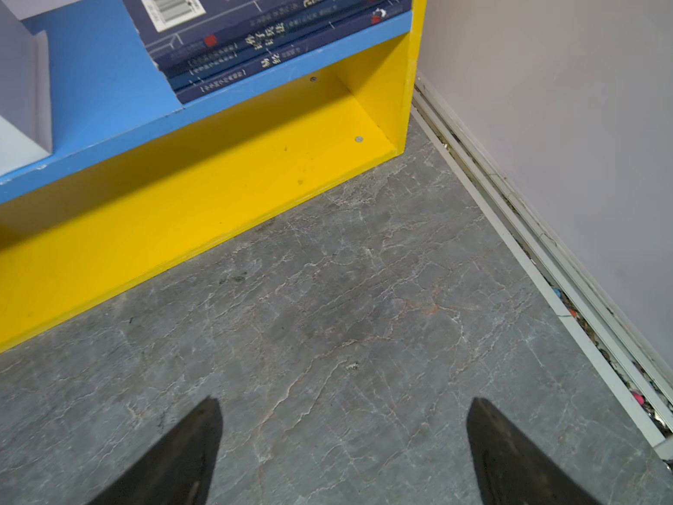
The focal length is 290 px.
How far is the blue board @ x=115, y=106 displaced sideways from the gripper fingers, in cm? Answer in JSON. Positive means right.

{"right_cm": -15.0}

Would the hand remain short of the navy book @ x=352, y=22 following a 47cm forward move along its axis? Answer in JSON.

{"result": false}

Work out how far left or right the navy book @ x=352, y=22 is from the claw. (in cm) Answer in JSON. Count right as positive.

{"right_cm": 0.9}

